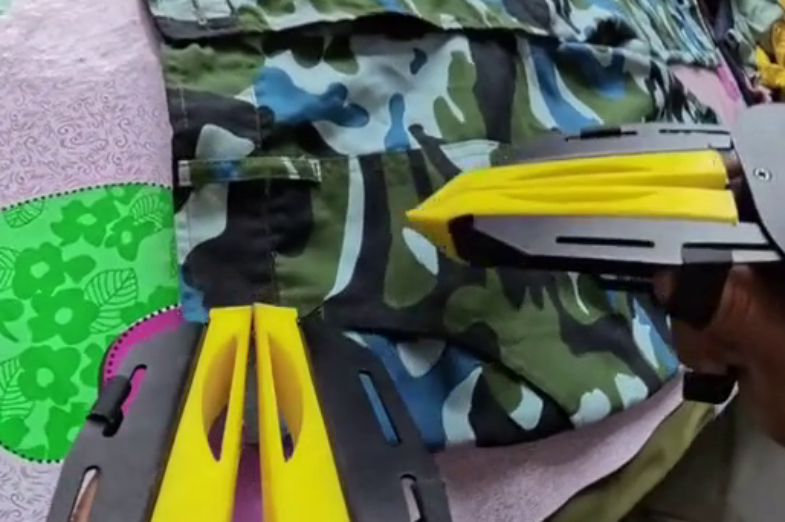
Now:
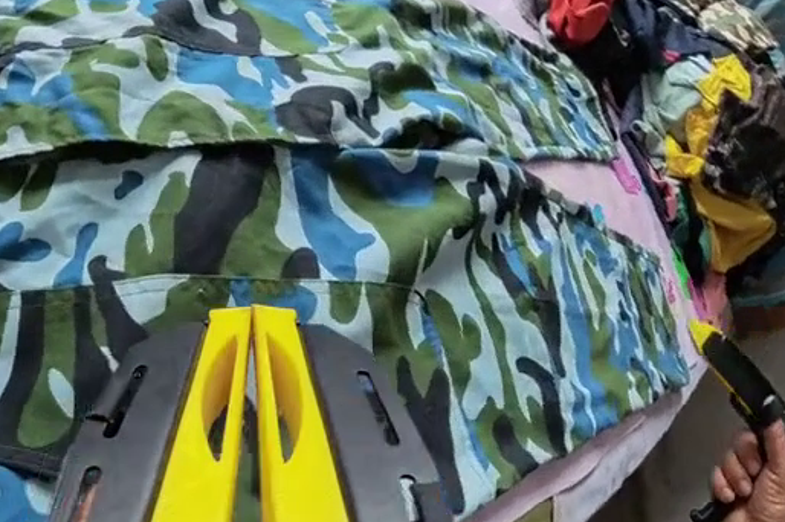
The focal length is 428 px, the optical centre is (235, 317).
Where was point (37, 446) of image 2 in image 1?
[406, 306]
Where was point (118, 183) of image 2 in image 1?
[411, 58]
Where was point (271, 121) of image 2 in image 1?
[504, 12]
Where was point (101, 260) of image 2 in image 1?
[418, 127]
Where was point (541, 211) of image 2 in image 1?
[684, 109]
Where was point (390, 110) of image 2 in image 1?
[578, 10]
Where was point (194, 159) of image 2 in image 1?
[464, 41]
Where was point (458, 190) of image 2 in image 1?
[640, 85]
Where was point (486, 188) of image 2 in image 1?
[656, 85]
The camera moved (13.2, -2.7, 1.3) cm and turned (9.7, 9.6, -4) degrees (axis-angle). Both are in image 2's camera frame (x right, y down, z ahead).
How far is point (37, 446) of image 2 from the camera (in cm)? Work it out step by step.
Match in image 1: (406, 306)
Lens distortion: too large to triangulate
Estimated depth ≈ 17.6 cm
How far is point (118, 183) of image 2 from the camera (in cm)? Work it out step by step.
Match in image 1: (411, 58)
Lens distortion: too large to triangulate
Estimated depth ≈ 22.2 cm
